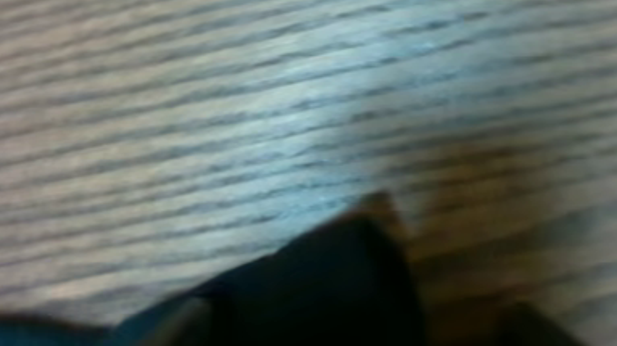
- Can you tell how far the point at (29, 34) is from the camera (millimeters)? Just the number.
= 114
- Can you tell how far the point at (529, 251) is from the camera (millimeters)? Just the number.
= 96
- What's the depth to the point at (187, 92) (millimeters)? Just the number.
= 108
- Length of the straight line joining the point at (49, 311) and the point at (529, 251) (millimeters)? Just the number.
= 97
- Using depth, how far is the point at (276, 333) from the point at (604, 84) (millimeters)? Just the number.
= 78
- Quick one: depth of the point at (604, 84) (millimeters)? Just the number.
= 92
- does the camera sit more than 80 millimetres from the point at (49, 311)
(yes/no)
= Yes
